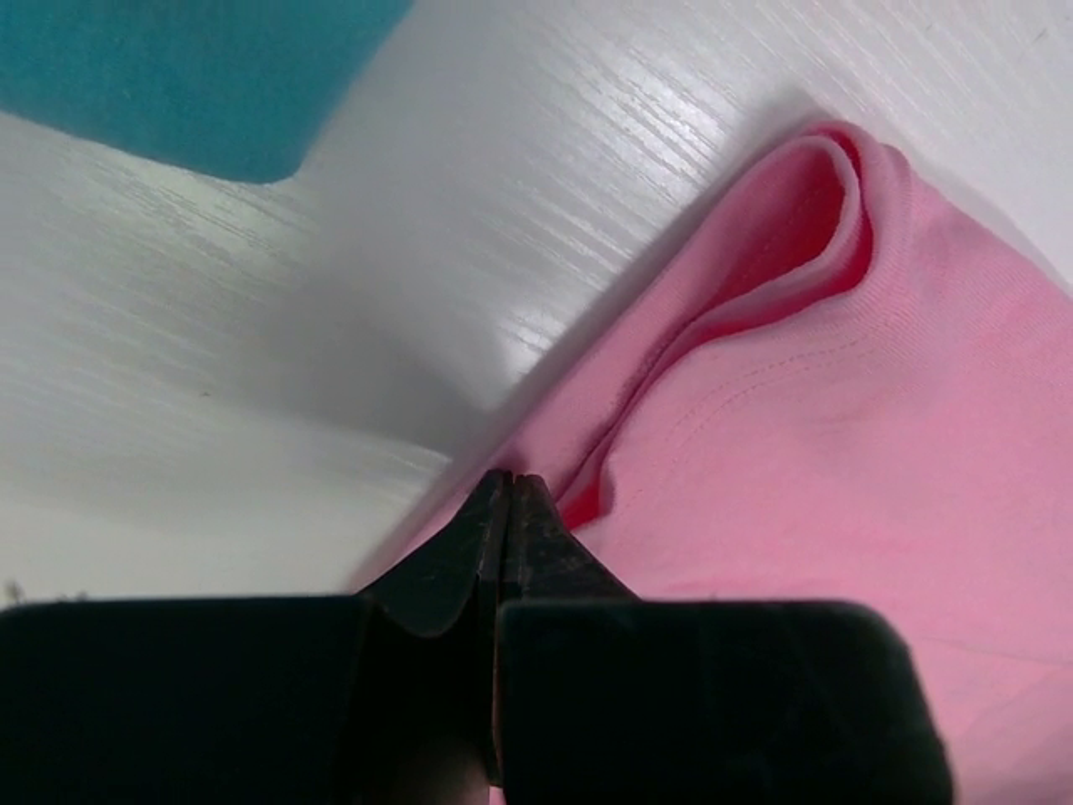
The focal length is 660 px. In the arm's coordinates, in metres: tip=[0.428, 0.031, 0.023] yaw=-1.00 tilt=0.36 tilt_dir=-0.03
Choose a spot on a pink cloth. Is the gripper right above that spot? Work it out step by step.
Pink cloth: at (829, 410)
Where the gripper would land: (509, 463)
Gap right in the picture ≈ 0.075 m
Gap up in the picture ≈ 0.010 m
Picture right, in the arm's axes = (cos(yaw), sin(yaw)) = (cos(-1.00), sin(-1.00)) = (0.540, -0.841)
Picture up, in the arm's axes = (-sin(yaw), cos(yaw)) = (0.841, 0.540)
Move = gap right · picture right + gap up · picture up = 0.075 · (0.540, -0.841) + 0.010 · (0.841, 0.540) = (0.049, -0.058) m
New position = tip + move = (0.428, 0.031) + (0.049, -0.058) = (0.477, -0.027) m
Length of the move = √(0.049² + (-0.058)²) = 0.076 m
Lined up (within 0.02 m)? 0.076 ≥ 0.02, so no
